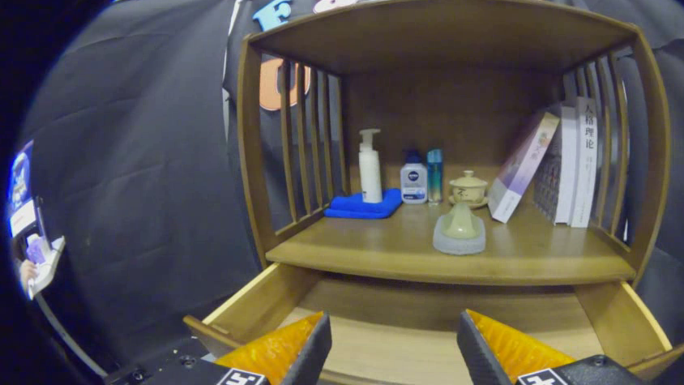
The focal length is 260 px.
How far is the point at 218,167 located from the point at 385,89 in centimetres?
79.9

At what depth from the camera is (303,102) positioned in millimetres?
461

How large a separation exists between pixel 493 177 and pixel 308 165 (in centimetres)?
41.5

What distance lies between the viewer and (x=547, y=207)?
15.35 inches

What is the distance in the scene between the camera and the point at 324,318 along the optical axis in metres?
0.130

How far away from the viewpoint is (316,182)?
0.540 meters

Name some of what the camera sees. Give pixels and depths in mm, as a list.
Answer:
- teal bottle (434, 175): 555 mm
- drawer (421, 344): 279 mm
- book (523, 165): 362 mm
- folded blue cloth (361, 205): 520 mm
- white pump bottle (369, 168): 564 mm
- small lidded cup (469, 188): 478 mm

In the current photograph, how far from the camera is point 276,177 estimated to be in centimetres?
108.2

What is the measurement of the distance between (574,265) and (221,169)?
46.69 inches

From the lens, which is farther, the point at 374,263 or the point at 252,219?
the point at 252,219

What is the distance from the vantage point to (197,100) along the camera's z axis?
927 mm

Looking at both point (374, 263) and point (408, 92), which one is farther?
point (408, 92)

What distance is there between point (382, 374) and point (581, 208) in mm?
444

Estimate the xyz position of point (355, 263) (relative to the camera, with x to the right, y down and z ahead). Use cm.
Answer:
(1.5, 10.4, 32.2)

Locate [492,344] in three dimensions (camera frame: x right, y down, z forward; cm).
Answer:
(6.5, 7.9, 8.4)

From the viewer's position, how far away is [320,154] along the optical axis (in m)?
0.576

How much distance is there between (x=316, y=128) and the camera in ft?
1.681

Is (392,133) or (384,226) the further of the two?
(392,133)
